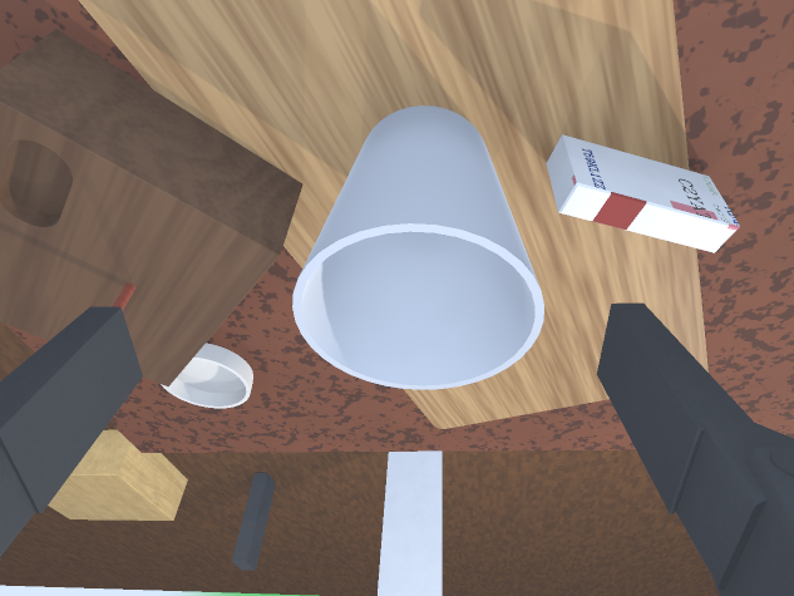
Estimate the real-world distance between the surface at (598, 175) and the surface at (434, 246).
Roughly 0.078 metres
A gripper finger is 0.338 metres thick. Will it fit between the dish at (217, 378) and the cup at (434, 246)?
No
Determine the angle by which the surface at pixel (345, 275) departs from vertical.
Roughly 8 degrees
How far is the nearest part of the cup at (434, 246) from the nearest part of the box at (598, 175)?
Roughly 0.021 metres
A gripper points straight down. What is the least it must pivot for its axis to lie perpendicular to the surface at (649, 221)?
Roughly 0 degrees
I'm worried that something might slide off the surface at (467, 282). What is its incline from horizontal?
Roughly 82 degrees
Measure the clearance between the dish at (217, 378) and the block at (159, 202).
Roughly 0.026 metres
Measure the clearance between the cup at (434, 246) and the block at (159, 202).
Roughly 0.024 metres
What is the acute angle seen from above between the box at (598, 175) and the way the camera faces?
Roughly 79 degrees
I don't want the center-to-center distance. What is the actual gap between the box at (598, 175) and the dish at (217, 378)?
Roughly 0.243 metres
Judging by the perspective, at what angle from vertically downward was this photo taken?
Roughly 47 degrees
